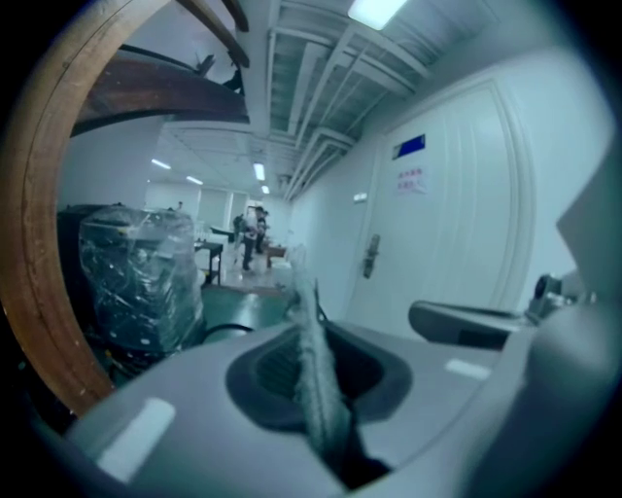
Prompt: So how far away from us is the surface at (334,211) in this picture? Use centimetres. Number only.
Response: 186.4

Prompt: Of the surface at (376,254) and the surface at (436,231), which lies nearer to the camera?
Response: surface at (436,231)

Prompt: Find the depth of the surface at (208,331). Use centimetres. Number only.
Response: 108.9

Prompt: I'd like the distance from the camera to the surface at (441,196). Use centimetres. Number only.
Response: 56.8

Prompt: Please give distance of the surface at (436,231) from the surface at (197,269). Use centimetres. Number only.
Response: 161.8

